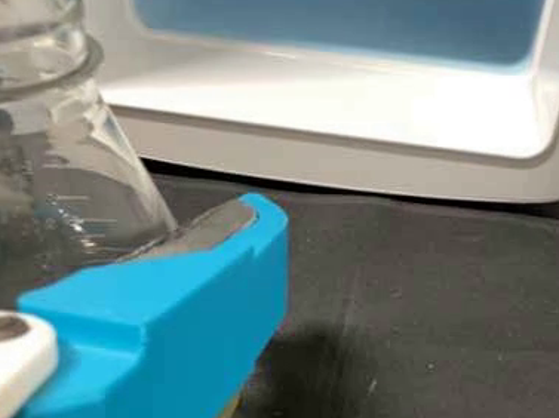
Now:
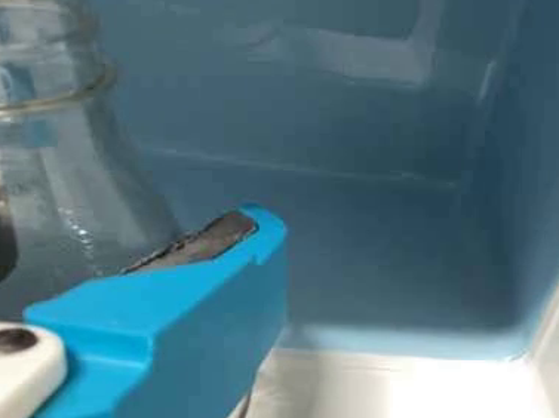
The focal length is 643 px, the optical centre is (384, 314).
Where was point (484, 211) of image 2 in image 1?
[521, 1]
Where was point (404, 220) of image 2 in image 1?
[454, 9]
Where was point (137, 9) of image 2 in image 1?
out of view
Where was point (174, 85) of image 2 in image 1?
out of view
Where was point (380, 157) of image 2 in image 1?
out of view
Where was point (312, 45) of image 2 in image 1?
out of view
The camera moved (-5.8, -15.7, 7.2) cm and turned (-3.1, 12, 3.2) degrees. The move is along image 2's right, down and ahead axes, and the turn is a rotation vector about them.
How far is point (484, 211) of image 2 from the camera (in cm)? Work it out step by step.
Same point in image 1: (521, 1)
Lens distortion: small
Corrected for the turn = (521, 1) rotated by (3.1, -12, -3.2) degrees = (368, -40)
Shift in y = -40 − 211 = -251 px
Pixels from centre = -40 − 314 = -354 px
Depth = (focal length × move down − pixels from centre × move ahead) ÷ shift = (643 × (-15.7) − (-354) × 7.2) ÷ (-251) = (-10095.1 − (-2548.8)) ÷ (-251) = -7546.3 ÷ (-251) = 30.1 cm
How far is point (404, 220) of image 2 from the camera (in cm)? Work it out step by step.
Same point in image 1: (454, 9)
Lens distortion: small
Corrected for the turn = (454, 9) rotated by (3.1, -12, -3.2) degrees = (300, -35)
Shift in y = -35 − 220 = -255 px
Pixels from centre = -35 − 314 = -349 px
Depth = (focal length × move down − pixels from centre × move ahead) ÷ shift = (643 × (-15.7) − (-349) × 7.2) ÷ (-255) = (-10095.1 − (-2512.8)) ÷ (-255) = -7582.3 ÷ (-255) = 29.7 cm
